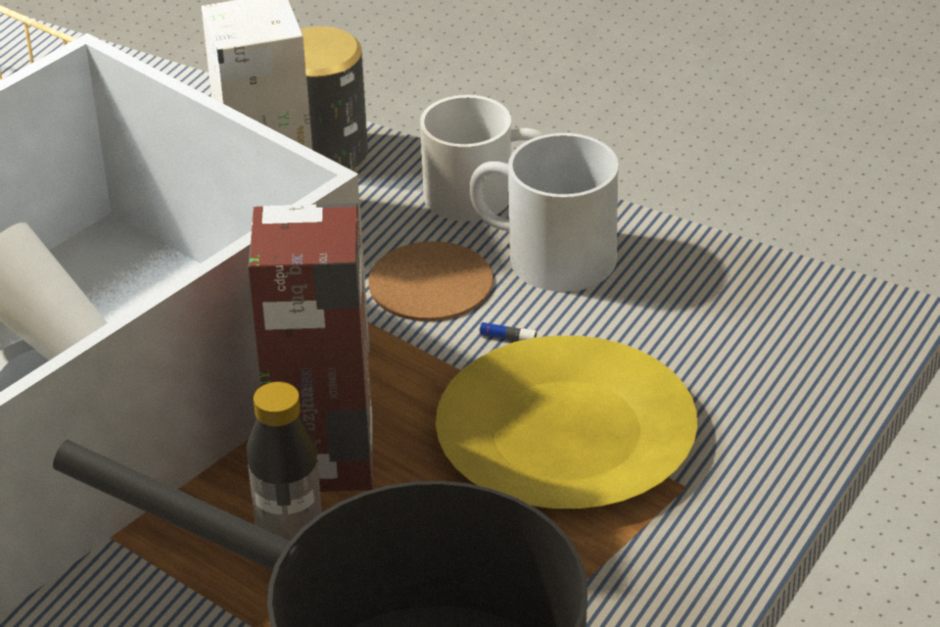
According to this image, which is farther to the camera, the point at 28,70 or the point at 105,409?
the point at 28,70

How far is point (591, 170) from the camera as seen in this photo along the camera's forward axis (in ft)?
6.282

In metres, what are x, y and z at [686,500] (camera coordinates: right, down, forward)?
(0.156, 0.134, 1.706)

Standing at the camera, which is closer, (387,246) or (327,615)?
(327,615)

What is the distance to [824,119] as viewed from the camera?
3.663 m

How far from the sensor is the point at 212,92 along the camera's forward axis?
75.38 inches

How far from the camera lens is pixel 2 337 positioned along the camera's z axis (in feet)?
6.116

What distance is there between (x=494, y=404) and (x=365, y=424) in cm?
13.8

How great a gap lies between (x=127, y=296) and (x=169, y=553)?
11.64 inches

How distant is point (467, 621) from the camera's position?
5.290 feet

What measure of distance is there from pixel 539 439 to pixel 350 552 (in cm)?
23.4

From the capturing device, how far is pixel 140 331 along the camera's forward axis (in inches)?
63.87

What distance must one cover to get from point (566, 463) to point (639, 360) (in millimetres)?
120

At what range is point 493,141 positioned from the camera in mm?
1932

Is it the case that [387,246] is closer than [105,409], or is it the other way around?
[105,409]

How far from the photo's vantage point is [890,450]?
121.01 inches

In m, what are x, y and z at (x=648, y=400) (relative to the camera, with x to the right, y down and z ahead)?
(0.134, 0.065, 1.777)

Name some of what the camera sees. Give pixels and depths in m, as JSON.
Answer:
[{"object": "coaster", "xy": [430, 281], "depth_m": 1.905}, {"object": "bottle", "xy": [282, 462], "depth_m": 1.594}]
